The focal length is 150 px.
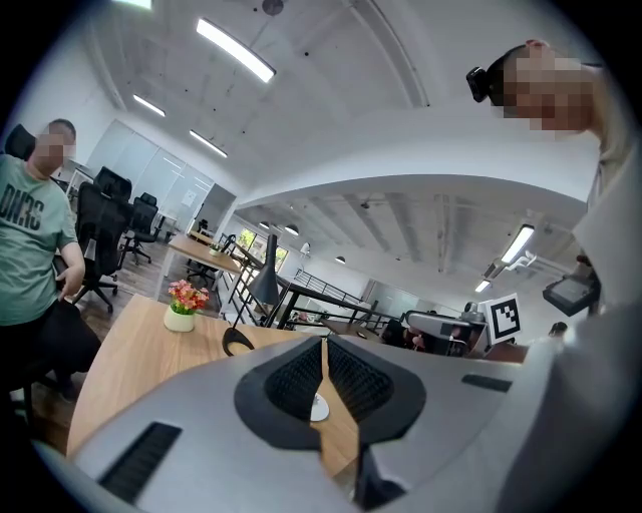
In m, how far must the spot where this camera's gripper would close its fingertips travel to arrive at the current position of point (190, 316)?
0.649

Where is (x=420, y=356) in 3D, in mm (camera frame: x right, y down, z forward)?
(55, 55, 67)

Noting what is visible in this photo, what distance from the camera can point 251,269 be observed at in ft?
7.440

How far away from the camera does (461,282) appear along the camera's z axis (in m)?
4.166

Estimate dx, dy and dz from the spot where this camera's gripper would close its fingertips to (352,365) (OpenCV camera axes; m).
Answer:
(0.010, 0.009, -0.033)

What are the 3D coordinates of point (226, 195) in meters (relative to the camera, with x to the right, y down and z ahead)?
(-3.191, -2.070, 4.321)

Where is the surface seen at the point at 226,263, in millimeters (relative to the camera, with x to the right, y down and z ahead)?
(-1387, 70, 1968)

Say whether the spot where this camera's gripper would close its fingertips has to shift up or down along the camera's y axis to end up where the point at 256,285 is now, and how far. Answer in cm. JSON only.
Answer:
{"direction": "down", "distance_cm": 4.9}

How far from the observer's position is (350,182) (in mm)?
1420

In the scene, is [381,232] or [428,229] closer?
[428,229]

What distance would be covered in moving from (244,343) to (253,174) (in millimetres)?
5554

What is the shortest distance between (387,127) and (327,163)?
930 millimetres

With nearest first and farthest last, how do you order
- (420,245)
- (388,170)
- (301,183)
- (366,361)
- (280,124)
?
(366,361), (388,170), (301,183), (280,124), (420,245)

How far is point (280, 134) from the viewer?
2792mm

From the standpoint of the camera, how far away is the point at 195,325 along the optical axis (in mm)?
514

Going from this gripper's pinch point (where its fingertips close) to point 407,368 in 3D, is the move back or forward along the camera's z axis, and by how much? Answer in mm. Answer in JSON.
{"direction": "back", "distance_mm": 51}

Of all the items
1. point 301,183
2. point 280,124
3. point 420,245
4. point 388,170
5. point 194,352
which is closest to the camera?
point 194,352

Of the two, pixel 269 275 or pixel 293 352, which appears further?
pixel 269 275

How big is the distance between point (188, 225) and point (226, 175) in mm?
1980

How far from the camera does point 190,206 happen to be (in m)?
3.591

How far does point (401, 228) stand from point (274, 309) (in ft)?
12.552

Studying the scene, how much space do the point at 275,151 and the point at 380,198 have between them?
299.5cm

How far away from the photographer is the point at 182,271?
2.376m

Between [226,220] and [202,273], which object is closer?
[202,273]

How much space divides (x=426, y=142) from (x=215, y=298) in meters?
3.501

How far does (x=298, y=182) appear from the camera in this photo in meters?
2.201

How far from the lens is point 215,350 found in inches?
18.06
